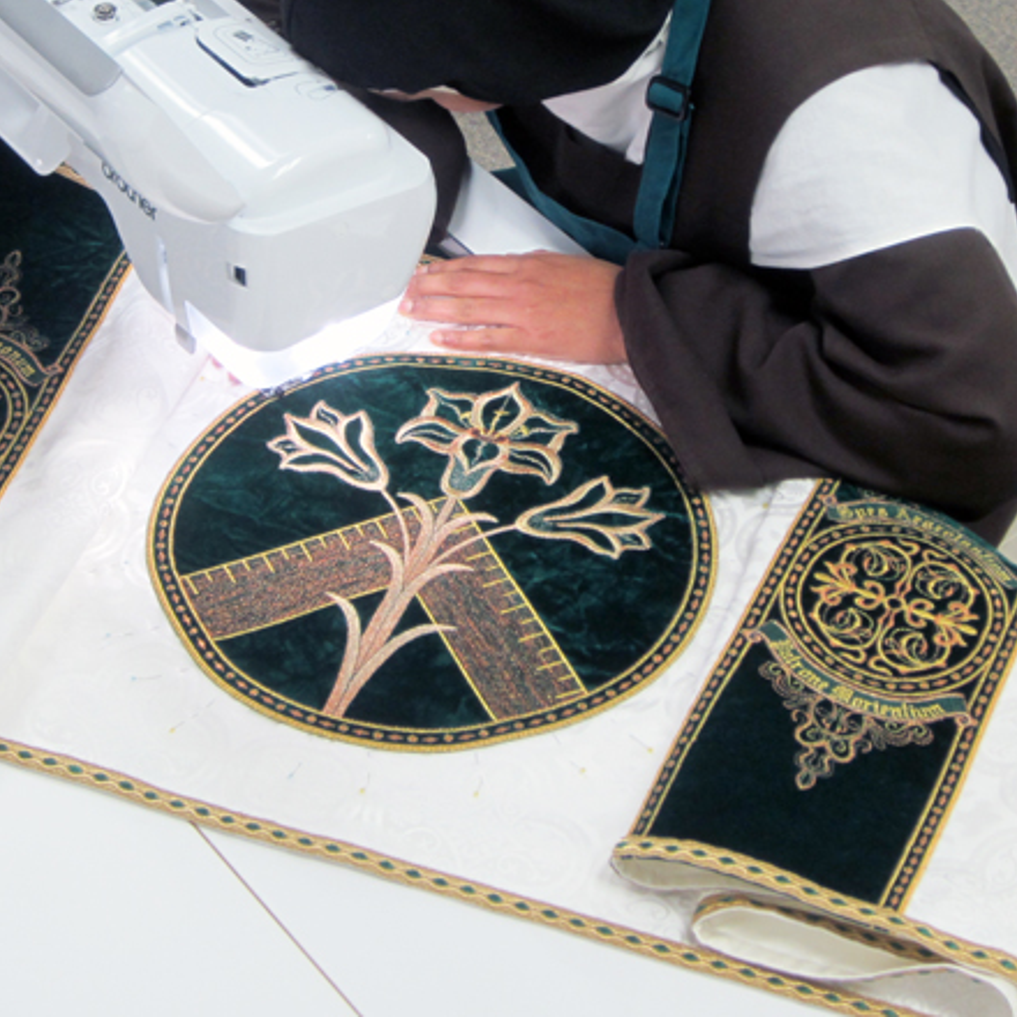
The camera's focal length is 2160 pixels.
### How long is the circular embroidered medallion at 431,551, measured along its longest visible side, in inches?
15.3 inches

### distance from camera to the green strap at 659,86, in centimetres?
157.4 centimetres

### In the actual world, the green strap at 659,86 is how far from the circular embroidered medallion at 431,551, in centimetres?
38.4 centimetres

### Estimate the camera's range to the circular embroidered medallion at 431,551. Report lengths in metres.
1.480 metres

